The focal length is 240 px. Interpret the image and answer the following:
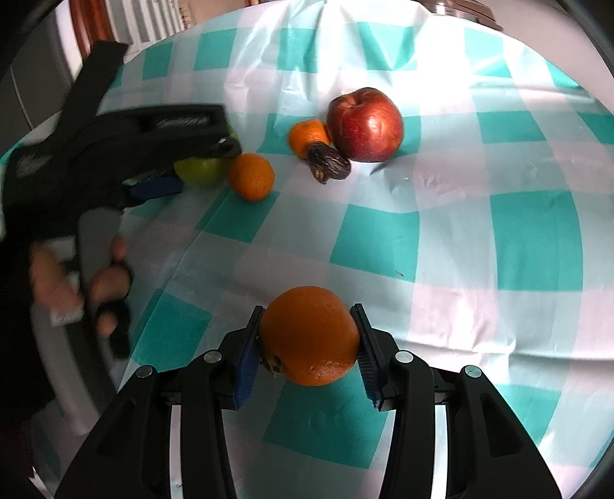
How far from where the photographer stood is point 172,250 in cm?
20.6

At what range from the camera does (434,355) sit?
138 millimetres

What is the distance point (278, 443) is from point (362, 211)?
0.200 metres

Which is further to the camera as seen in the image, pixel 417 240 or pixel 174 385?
pixel 417 240

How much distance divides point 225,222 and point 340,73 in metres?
0.201

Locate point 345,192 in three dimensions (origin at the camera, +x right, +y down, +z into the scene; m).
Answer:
(0.037, -0.062, 0.230)

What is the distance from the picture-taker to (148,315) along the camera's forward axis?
0.551 feet

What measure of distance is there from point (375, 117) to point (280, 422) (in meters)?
0.247

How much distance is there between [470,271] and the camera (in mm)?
134

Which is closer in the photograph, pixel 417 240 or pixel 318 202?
pixel 417 240

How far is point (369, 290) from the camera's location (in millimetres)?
174

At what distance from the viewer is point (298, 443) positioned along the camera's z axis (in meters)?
0.113

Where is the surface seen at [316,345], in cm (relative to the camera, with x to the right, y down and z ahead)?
(0.3, 3.5, 8.6)

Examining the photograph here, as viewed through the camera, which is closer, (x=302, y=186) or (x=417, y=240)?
(x=417, y=240)

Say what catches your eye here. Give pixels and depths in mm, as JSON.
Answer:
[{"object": "dark fruit", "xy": [330, 163], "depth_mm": 201}, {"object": "red apple", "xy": [365, 125], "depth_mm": 183}]

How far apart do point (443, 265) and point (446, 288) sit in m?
0.016

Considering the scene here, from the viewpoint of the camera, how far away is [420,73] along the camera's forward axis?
0.168 m

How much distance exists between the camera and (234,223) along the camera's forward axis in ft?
0.720
